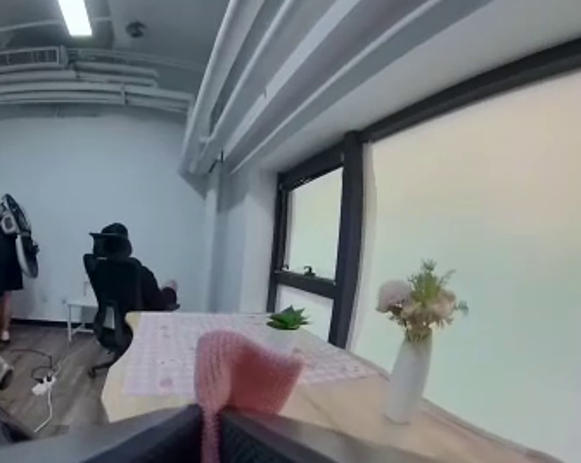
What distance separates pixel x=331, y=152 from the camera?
176cm
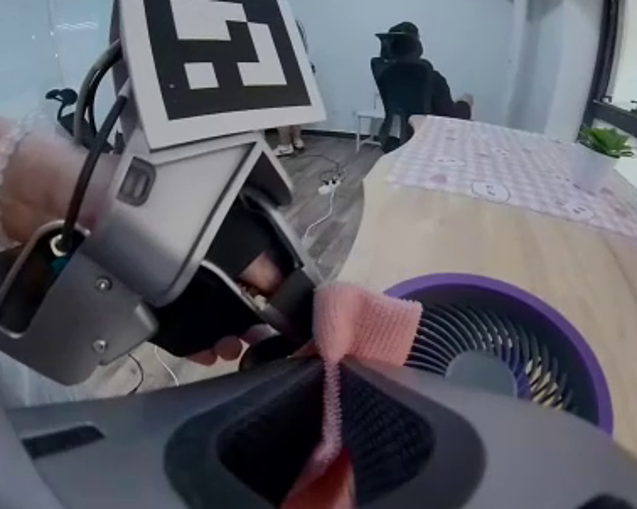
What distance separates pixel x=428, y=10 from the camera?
175cm
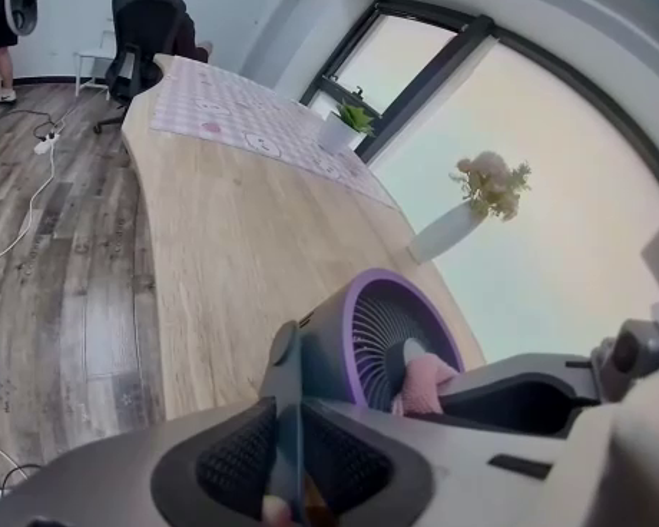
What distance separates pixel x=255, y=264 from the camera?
21cm
